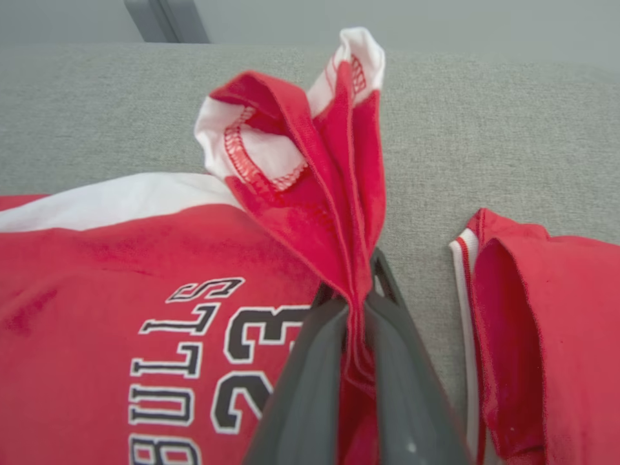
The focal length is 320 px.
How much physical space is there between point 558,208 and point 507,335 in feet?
0.342

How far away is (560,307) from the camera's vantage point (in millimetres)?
104

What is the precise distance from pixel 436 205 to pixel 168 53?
0.234m

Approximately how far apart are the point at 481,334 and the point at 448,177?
0.098 metres

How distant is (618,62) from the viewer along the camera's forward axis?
50.1 centimetres

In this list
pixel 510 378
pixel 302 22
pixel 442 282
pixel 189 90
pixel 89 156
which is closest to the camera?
pixel 510 378

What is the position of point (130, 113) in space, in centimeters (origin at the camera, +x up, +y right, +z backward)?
(7.8, -11.7, -21.8)

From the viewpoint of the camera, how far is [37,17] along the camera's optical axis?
0.546 m

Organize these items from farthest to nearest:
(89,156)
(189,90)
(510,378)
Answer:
1. (189,90)
2. (89,156)
3. (510,378)

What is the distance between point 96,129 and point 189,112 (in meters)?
0.058

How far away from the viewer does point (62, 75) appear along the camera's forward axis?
24.6 centimetres

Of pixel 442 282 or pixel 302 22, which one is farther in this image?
pixel 302 22

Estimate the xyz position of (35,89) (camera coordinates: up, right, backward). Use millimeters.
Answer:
(101, -194, -237)

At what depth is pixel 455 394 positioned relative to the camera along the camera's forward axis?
0.137 meters

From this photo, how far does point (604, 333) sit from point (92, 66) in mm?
351

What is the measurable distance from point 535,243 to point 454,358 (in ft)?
0.212

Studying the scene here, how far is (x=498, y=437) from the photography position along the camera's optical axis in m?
0.108

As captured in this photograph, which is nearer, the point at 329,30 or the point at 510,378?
the point at 510,378

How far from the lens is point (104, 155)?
0.661 ft

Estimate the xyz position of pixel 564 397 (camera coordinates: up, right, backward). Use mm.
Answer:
(-54, 82, -93)

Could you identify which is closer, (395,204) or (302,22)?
(395,204)

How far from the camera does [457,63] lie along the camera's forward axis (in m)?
0.239

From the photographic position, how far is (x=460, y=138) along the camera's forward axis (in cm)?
20.0
